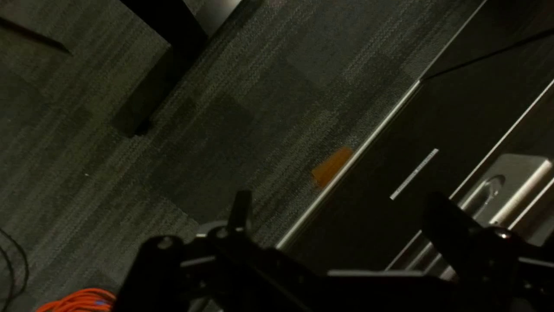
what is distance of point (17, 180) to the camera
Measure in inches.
36.3 inches
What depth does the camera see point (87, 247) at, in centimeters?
94.4 centimeters
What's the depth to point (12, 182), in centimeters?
92.4 centimeters
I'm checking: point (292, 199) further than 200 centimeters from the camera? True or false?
false
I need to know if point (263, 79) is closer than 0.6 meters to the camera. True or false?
false
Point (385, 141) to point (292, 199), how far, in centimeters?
35.2 centimeters
